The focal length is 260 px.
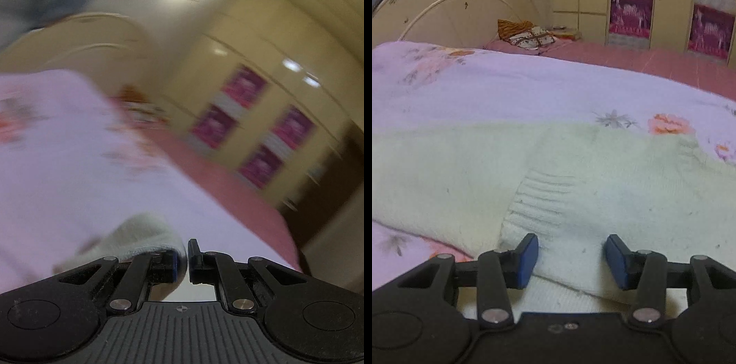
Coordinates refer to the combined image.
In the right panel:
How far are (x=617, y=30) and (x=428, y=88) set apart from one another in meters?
2.263

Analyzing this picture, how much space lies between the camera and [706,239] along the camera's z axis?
151mm

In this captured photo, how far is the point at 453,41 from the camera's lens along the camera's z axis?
49.77 inches

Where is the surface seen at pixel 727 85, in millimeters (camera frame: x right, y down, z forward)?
(952, -542, 1112)

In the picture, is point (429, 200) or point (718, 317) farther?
point (429, 200)

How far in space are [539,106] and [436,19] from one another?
1.281m

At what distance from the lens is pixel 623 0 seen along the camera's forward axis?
1835mm

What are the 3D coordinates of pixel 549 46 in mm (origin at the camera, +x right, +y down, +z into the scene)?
(-49, -987, 1680)

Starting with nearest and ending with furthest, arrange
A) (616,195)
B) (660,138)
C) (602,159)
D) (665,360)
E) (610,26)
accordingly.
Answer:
(665,360), (616,195), (602,159), (660,138), (610,26)

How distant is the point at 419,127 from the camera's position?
27.3cm

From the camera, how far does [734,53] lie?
1696mm

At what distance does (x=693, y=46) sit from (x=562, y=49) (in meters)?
1.242

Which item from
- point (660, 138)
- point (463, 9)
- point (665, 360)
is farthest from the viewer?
point (463, 9)

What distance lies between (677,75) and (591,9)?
4.602 feet

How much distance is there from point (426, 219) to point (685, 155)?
0.756 feet

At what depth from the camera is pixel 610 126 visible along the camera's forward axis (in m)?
0.261

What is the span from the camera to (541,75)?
37.0 cm

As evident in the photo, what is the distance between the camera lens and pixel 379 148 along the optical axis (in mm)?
246

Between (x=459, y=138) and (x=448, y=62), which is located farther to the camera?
(x=448, y=62)

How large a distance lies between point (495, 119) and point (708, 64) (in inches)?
68.43

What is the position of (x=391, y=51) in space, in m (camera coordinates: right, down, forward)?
(-0.421, -0.330, 0.496)

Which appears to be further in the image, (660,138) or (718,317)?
(660,138)

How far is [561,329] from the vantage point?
53 mm
